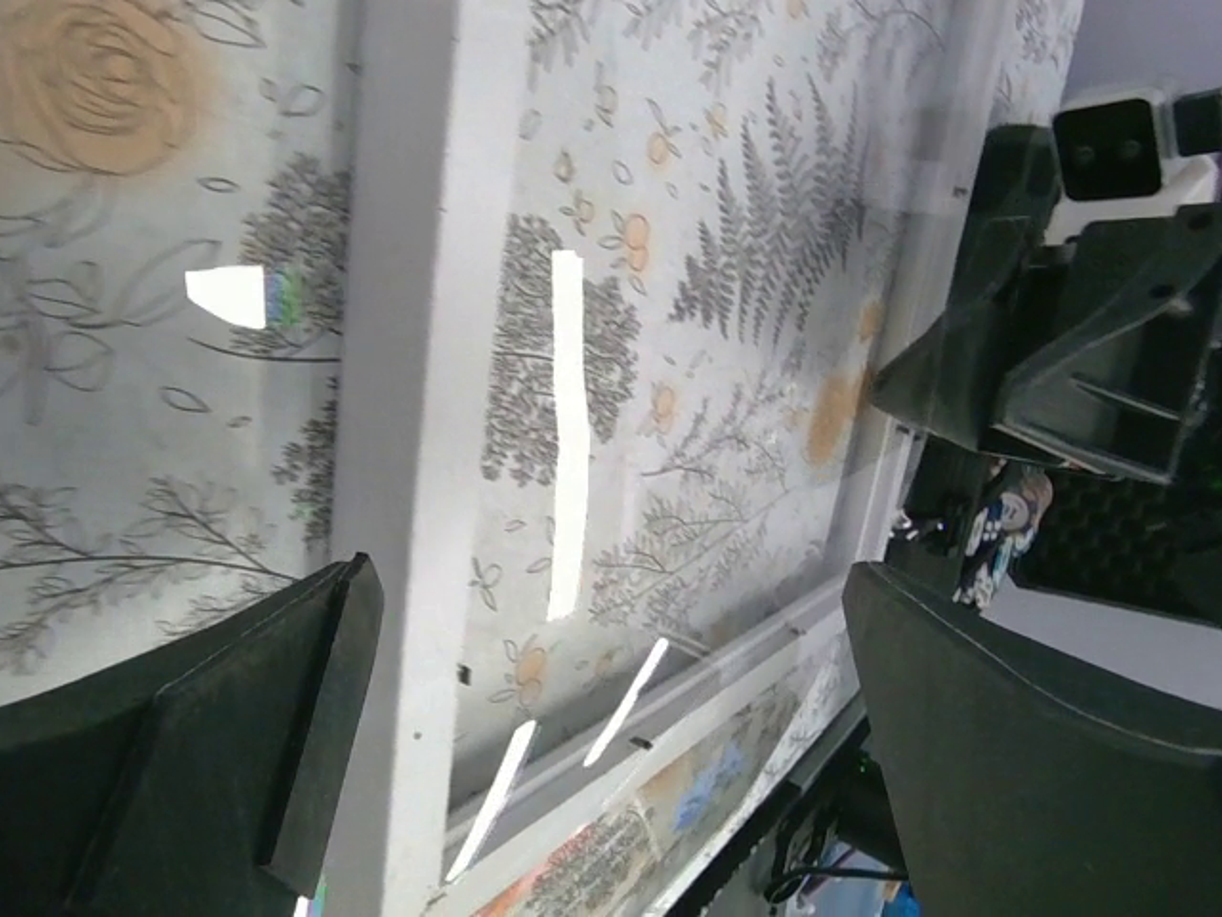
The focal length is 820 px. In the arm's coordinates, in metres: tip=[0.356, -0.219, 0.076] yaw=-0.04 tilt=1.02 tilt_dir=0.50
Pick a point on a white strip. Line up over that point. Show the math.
White strip: pixel (569, 511)
Going straight down, the gripper lands at: (462, 514)
Gap right in the picture ≈ 0.066 m
Gap up in the picture ≈ -0.034 m
Picture right, in the arm's axes = (cos(yaw), sin(yaw)) = (cos(-0.04), sin(-0.04)) = (0.999, -0.040)
Picture up, in the arm's axes = (-sin(yaw), cos(yaw)) = (0.040, 0.999)
Move = gap right * picture right + gap up * picture up = 0.066 * (0.999, -0.040) + (-0.034) * (0.040, 0.999) = (0.065, -0.037) m
New position = tip + move = (0.356, -0.219) + (0.065, -0.037) = (0.421, -0.256) m
Length of the move = sqrt(0.065^2 + (-0.037)^2) = 0.075 m
Lined up to begin with (within 0.02 m)? 0.075 >= 0.02, so no
